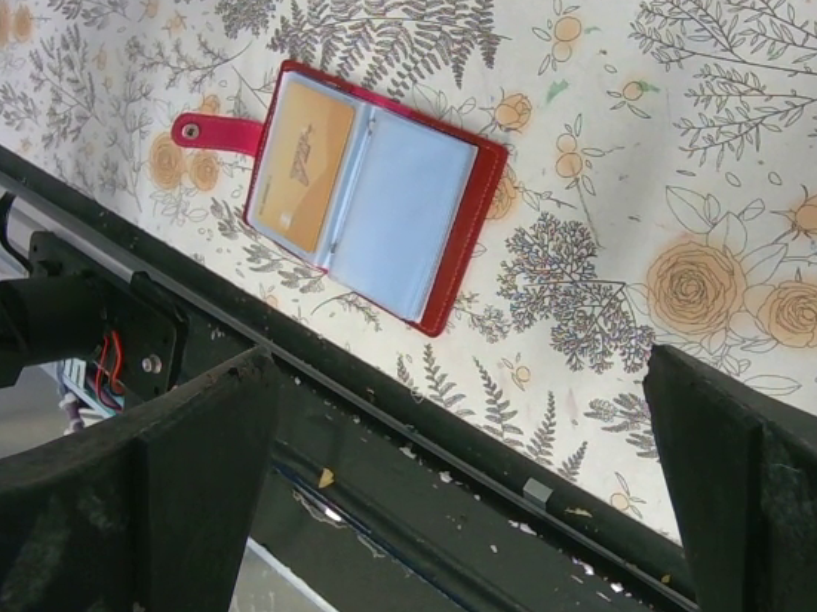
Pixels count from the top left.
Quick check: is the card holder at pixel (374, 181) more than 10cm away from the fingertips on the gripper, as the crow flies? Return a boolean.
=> true
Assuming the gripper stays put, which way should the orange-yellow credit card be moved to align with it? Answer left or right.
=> right
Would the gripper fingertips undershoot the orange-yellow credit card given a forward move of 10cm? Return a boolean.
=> true
